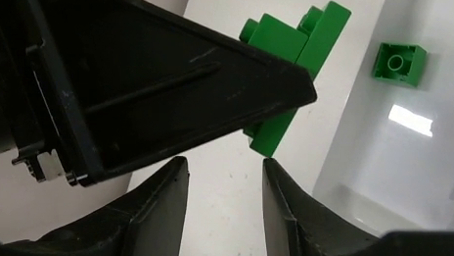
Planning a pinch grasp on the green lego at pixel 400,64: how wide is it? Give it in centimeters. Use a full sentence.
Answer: The width across the green lego at pixel 400,64 works out to 4 centimeters.
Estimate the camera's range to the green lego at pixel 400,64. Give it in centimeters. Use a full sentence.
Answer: The distance from the camera to the green lego at pixel 400,64 is 33 centimeters.
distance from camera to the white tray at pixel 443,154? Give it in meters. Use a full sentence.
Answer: The white tray at pixel 443,154 lies at roughly 0.30 meters from the camera.
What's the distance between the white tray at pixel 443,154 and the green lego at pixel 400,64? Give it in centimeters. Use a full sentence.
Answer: The estimated distance from the green lego at pixel 400,64 to the white tray at pixel 443,154 is 8 centimeters.
